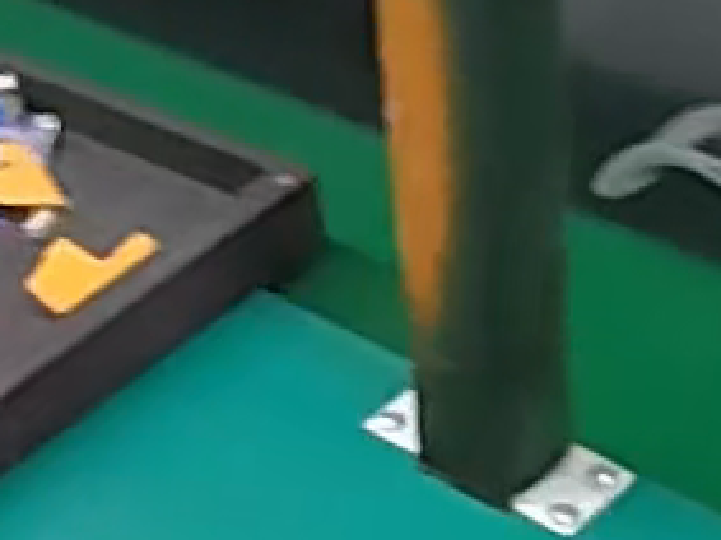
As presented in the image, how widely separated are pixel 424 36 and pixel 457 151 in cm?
3.9

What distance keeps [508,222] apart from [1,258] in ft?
0.870

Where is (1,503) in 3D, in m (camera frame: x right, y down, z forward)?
(-0.136, 0.088, 0.624)

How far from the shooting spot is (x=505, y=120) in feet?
1.709

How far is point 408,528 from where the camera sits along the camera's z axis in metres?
0.605

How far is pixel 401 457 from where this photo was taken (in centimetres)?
62.5

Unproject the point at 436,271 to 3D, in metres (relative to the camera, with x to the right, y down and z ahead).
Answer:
(0.025, 0.001, 0.559)

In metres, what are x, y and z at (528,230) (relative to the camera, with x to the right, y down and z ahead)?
(0.055, -0.013, 0.552)

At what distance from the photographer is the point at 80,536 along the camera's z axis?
617 mm

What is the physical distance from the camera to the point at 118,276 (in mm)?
690

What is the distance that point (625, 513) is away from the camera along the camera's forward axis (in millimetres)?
590

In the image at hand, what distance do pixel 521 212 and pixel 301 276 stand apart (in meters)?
0.196

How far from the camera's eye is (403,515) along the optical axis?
60.8 centimetres

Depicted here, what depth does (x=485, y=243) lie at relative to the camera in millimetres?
546

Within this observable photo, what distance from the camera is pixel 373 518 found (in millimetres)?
609
